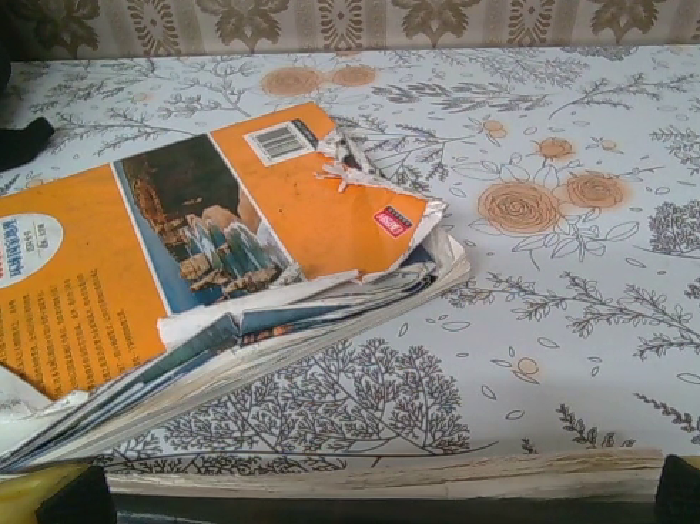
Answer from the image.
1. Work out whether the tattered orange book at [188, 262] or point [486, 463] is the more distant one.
the tattered orange book at [188, 262]
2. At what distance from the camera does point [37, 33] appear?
about 44.0 centimeters
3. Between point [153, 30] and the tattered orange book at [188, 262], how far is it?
about 27.6 centimeters
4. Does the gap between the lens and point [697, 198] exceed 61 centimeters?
nope
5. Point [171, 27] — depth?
about 43.1 centimeters
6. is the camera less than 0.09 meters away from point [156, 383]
nope
